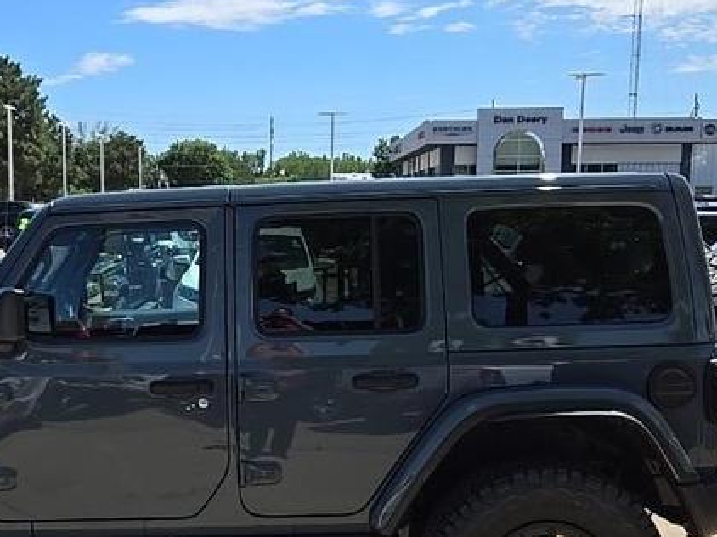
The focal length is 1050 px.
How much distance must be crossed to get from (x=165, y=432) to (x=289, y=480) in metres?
0.49

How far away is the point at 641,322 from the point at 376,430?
1.06 meters

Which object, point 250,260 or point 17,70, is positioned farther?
point 17,70

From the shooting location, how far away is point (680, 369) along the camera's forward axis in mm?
3992

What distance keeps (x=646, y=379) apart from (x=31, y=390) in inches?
88.2

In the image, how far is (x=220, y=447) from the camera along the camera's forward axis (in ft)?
12.4

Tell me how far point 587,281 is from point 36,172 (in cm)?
7183

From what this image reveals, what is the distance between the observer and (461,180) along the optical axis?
160 inches

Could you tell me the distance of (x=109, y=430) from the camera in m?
3.71

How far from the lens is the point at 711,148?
220ft

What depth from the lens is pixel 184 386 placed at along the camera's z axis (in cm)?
374

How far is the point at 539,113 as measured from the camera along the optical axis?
206 ft

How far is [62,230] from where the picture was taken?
3.85 metres

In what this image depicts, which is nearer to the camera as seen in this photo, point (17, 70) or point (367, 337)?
point (367, 337)

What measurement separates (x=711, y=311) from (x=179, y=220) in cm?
200

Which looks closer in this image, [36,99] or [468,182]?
[468,182]

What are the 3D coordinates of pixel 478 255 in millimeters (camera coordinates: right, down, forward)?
(435, -43, 3994)

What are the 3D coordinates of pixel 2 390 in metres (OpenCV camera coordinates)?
(-1.29, 0.44, 3.68)

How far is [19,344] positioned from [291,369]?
99cm

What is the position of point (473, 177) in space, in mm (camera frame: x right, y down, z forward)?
(437, -349, 4217)

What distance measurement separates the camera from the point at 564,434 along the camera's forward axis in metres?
4.10
